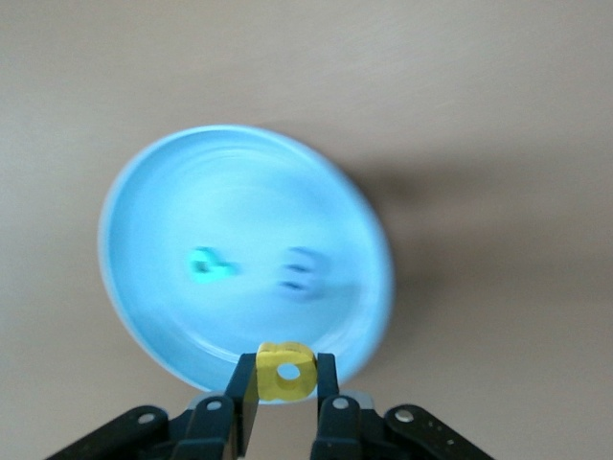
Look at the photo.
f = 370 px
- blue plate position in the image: (172,220)
